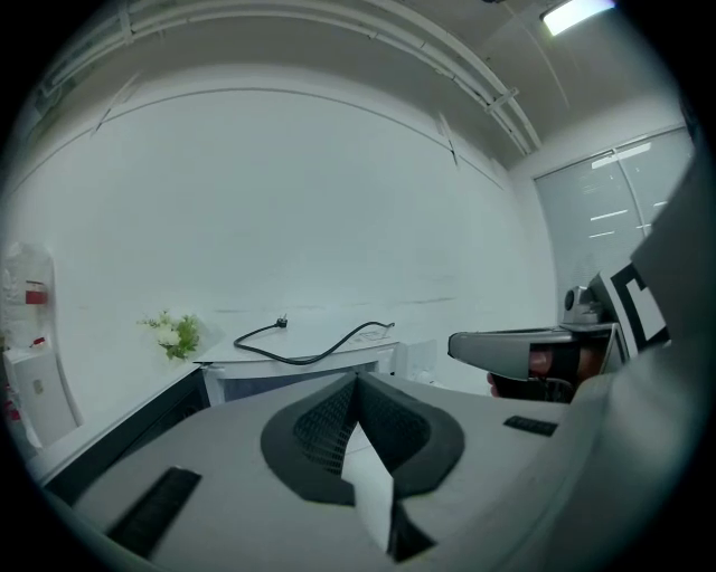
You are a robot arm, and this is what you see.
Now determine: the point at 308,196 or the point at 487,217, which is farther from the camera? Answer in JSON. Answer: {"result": "point at 487,217"}
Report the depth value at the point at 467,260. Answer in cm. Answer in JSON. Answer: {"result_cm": 92.0}
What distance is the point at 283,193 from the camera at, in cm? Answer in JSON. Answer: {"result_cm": 55.7}
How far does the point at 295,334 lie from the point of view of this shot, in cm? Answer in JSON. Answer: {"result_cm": 53.5}
